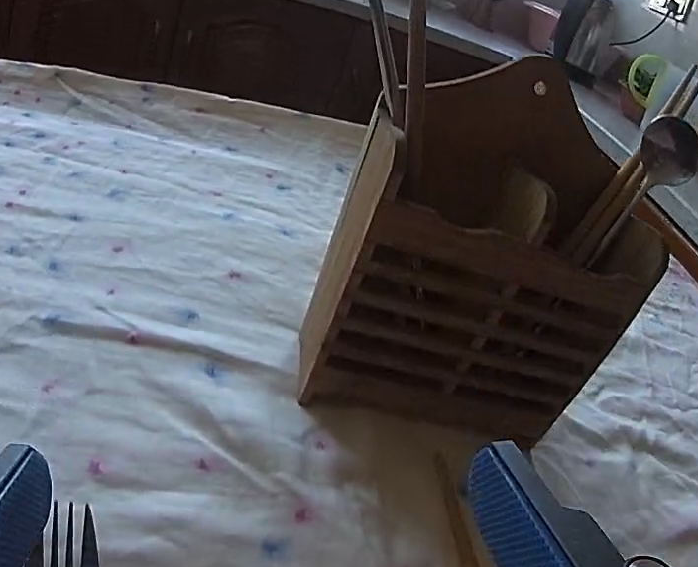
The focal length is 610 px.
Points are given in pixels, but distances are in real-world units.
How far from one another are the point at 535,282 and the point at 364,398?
0.102 m

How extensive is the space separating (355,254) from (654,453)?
0.872ft

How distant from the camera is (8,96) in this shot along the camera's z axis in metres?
0.442

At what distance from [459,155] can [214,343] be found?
0.154m

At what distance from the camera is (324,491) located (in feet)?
0.831

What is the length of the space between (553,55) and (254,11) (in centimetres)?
70.4

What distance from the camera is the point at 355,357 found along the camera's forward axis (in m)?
0.281

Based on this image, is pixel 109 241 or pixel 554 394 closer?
pixel 554 394

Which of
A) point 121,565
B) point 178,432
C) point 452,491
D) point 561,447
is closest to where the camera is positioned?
point 121,565

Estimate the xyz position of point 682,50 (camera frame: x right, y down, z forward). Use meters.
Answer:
(0.940, -0.625, 1.418)

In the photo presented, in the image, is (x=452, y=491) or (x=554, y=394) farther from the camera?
(x=554, y=394)

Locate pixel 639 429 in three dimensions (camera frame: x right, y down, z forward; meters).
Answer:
(0.203, 0.098, 0.381)

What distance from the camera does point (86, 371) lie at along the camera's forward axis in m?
0.258

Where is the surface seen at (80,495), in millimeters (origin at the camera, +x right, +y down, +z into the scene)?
(-101, 82, 209)

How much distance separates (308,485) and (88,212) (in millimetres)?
224

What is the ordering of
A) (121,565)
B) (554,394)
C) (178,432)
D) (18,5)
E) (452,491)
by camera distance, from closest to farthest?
(121,565) < (178,432) < (452,491) < (554,394) < (18,5)

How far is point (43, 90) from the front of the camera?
0.459m

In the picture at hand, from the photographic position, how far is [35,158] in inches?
15.35

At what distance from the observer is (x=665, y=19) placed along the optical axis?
148.5 cm

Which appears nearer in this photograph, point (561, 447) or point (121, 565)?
point (121, 565)

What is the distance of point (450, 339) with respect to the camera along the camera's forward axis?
0.280 m

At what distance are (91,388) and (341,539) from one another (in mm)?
127

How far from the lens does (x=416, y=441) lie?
0.301 metres
